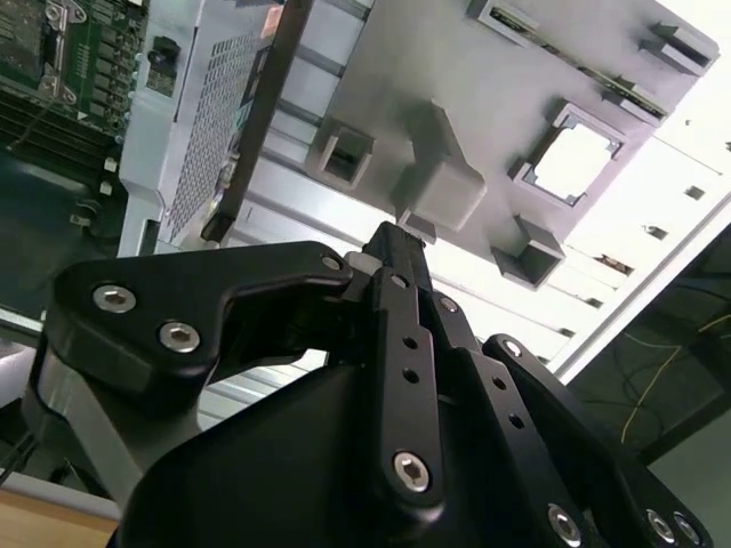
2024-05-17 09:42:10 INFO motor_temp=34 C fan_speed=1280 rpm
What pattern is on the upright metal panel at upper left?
Small perforated holes

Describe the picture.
A black robotic gripper reaches over a grey fixture plate with raised holders on a pale metal surface, with an open electronics chassis at the left.

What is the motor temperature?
34 C

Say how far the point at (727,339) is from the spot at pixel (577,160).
Going straight from the point at (727,339) to the spot at pixel (577,160) covers 1522 mm.

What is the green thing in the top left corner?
It is a green circuit board with electronic components on it.

